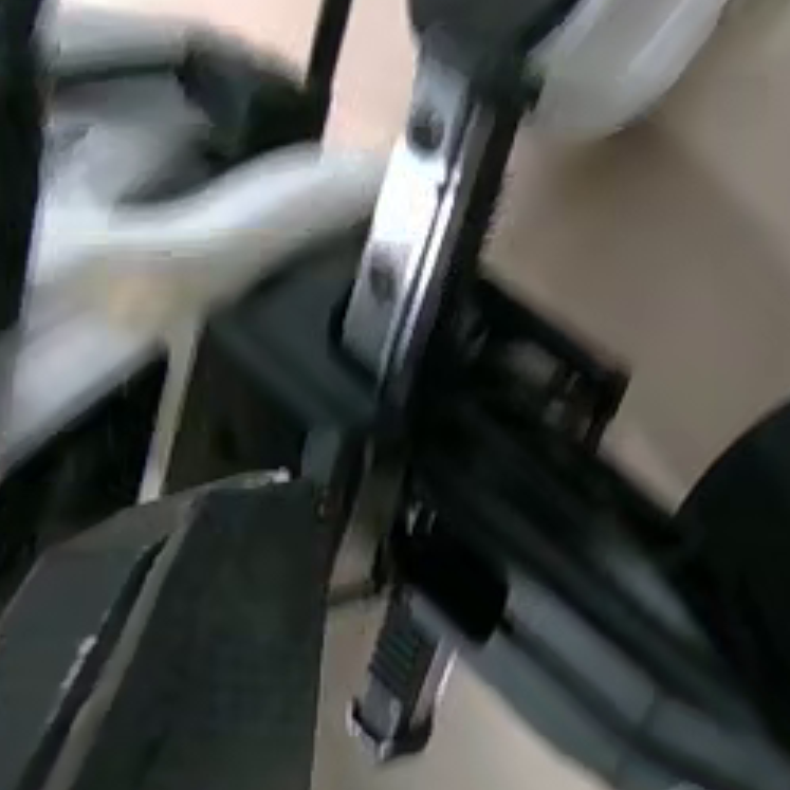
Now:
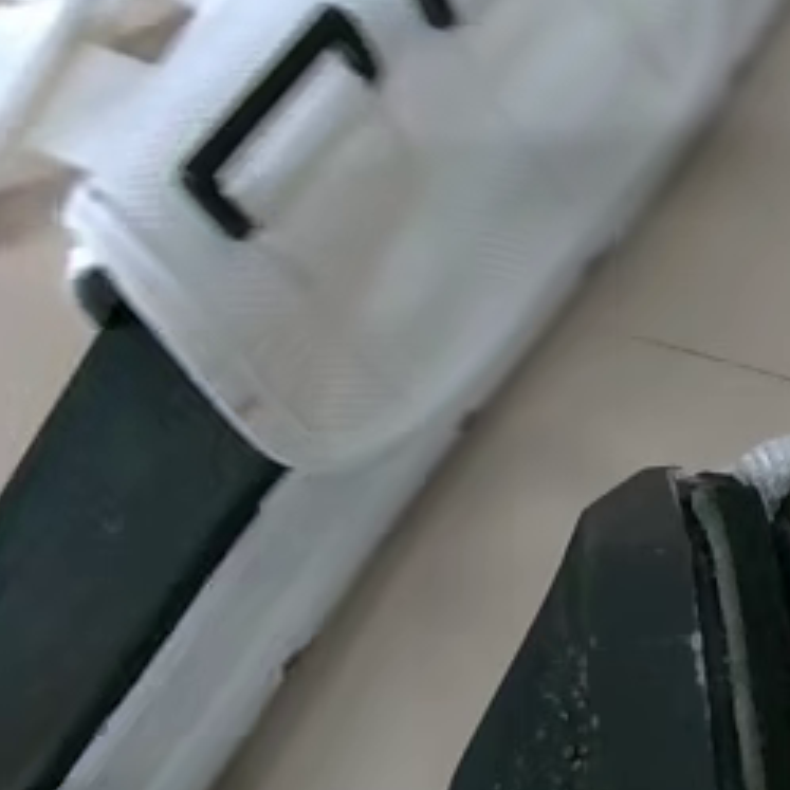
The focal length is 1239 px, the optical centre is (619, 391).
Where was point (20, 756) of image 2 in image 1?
out of view
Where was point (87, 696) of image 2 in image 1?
out of view
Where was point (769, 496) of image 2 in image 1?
on the gripper
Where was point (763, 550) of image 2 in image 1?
on the gripper
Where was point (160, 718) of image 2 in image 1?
out of view
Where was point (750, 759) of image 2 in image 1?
on the gripper
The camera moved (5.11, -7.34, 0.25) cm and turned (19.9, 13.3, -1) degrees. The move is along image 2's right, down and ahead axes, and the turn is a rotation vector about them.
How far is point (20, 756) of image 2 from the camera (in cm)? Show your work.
Same point in image 1: out of view, so can't triangulate
Depth by eye ≈ 19.4 cm
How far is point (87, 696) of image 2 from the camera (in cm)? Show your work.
Same point in image 1: out of view, so can't triangulate
Depth by eye ≈ 18.9 cm
